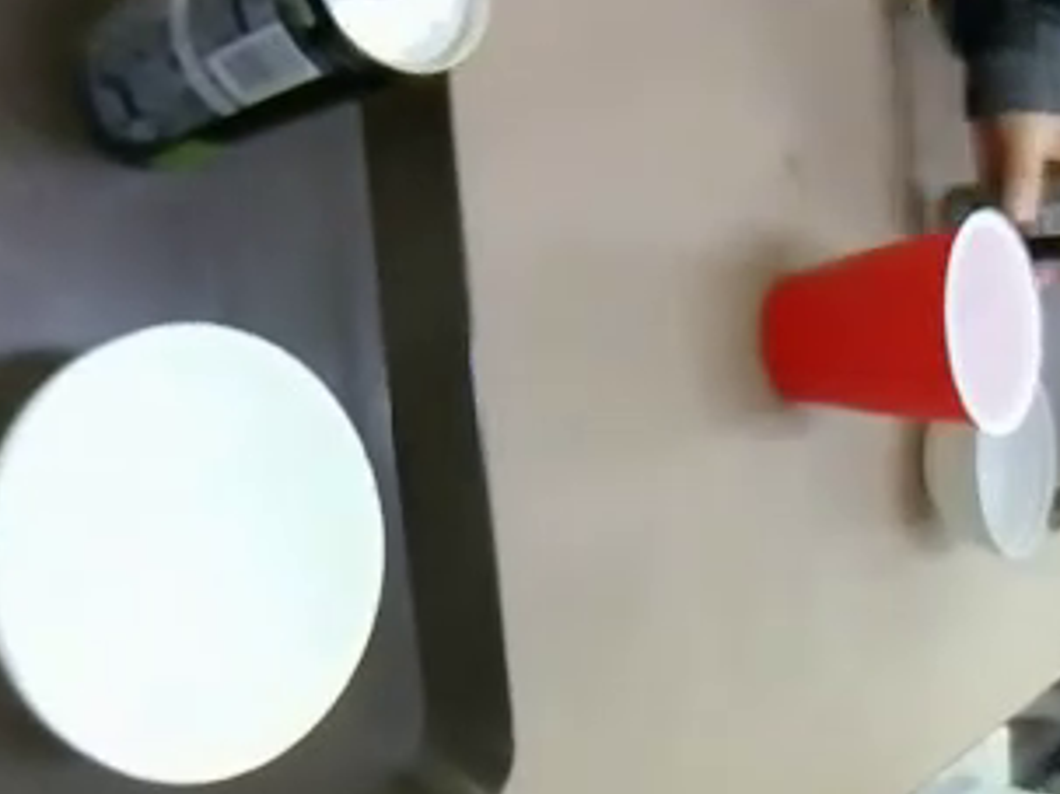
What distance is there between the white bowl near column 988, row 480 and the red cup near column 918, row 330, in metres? about 0.231 m
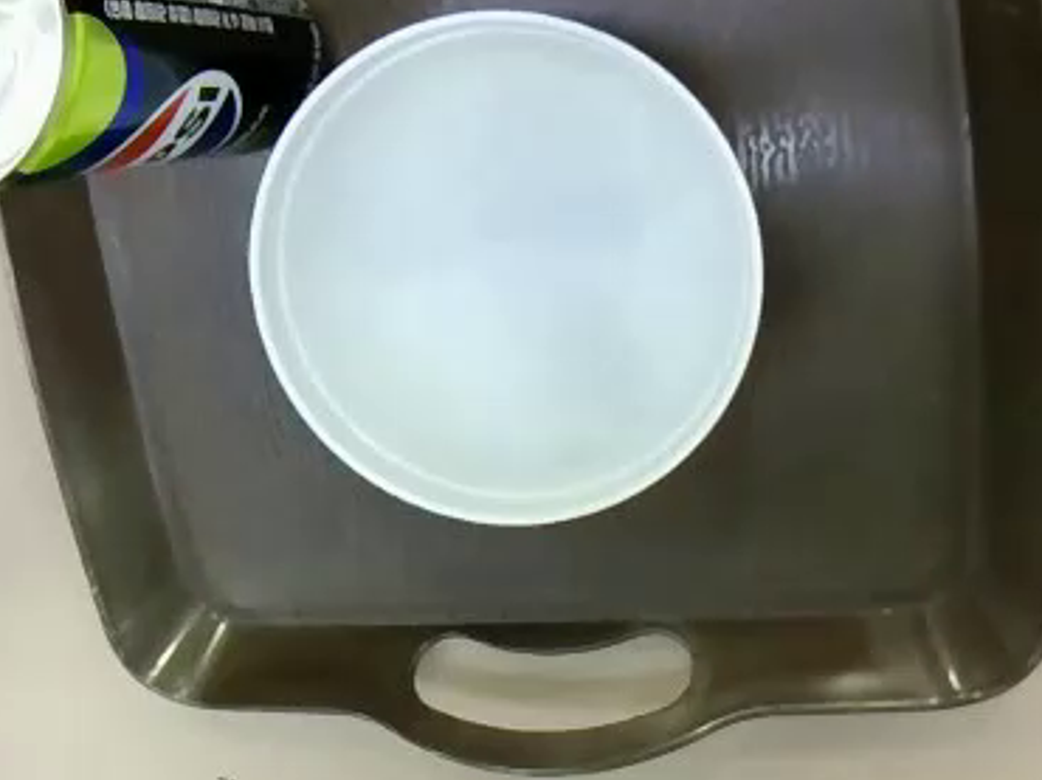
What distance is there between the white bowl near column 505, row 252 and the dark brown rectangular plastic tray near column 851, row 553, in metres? about 0.125 m
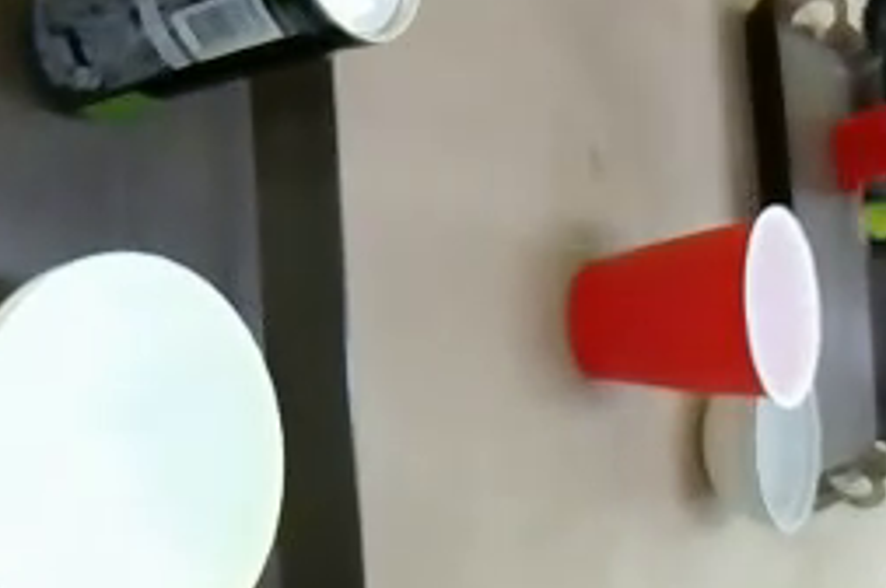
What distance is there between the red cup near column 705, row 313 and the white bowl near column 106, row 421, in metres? about 0.346 m
